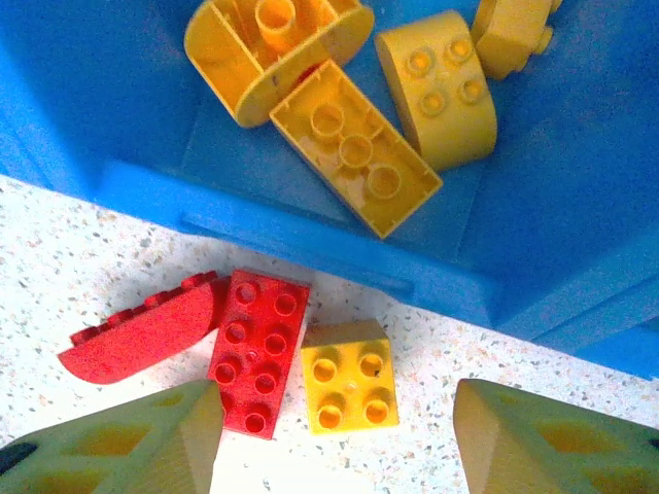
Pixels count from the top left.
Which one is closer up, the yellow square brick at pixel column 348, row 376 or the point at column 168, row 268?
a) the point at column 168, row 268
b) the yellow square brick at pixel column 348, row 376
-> b
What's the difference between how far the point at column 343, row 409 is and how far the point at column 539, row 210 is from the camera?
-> 2.4 cm
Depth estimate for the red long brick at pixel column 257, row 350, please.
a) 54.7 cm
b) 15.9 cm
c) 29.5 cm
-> b
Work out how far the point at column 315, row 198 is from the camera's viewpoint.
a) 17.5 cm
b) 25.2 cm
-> a
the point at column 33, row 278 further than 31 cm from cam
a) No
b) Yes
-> a
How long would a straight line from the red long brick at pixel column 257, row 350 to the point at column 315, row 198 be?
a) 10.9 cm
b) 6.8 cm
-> b
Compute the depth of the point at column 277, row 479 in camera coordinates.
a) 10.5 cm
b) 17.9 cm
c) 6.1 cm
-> b
